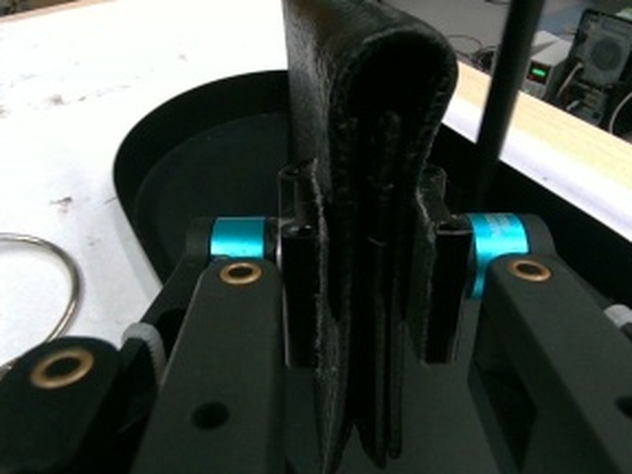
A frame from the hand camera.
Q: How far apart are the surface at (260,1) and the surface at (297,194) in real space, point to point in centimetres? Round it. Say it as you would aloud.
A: forty-four centimetres
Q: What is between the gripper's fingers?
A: A folded black wallet
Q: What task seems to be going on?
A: Picking up or placing a wallet
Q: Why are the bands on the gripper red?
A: They aren't red; they're bright blue
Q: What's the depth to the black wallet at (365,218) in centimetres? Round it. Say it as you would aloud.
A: nine centimetres
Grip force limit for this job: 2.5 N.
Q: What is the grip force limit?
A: 2.5 N
